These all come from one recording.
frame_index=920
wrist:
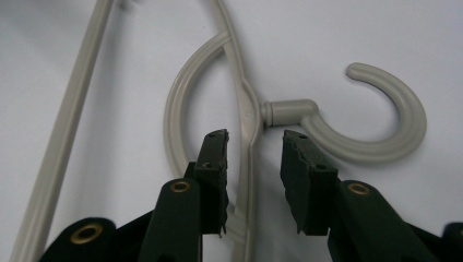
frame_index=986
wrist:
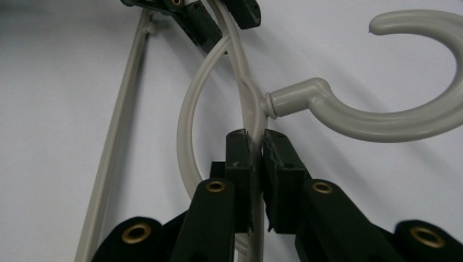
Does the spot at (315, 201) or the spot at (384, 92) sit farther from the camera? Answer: The spot at (384, 92).
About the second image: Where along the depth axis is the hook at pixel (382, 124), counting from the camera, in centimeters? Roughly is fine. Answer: 8 centimeters.
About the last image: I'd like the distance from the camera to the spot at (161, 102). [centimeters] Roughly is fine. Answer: 18 centimeters.
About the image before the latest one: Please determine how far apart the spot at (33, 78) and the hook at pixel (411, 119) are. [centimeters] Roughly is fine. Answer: 24 centimeters.
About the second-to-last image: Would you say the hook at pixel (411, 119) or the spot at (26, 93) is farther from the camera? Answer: The spot at (26, 93).
